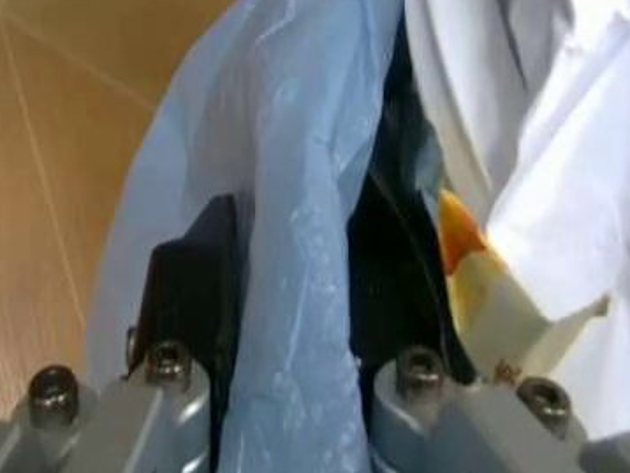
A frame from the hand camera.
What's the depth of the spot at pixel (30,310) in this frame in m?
roughly 0.307 metres
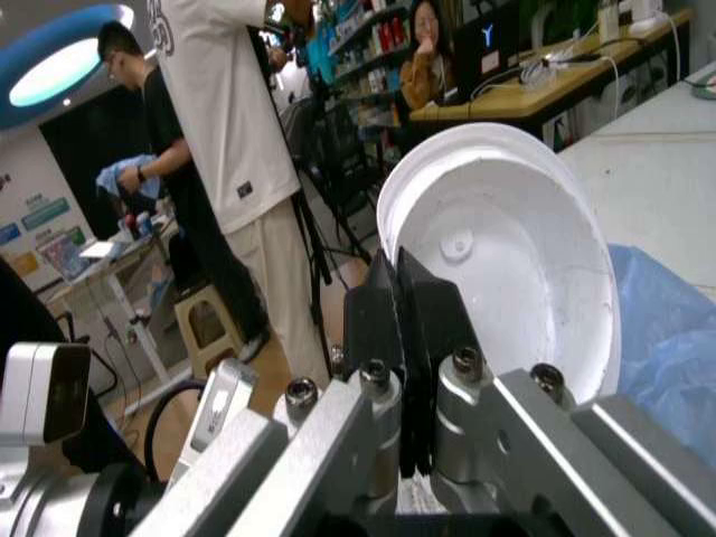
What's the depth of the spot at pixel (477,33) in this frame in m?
roughly 1.637 metres
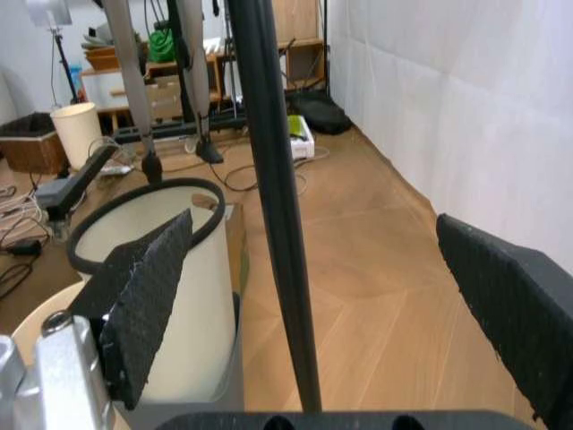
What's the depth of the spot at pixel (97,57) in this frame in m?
roughly 2.016 metres
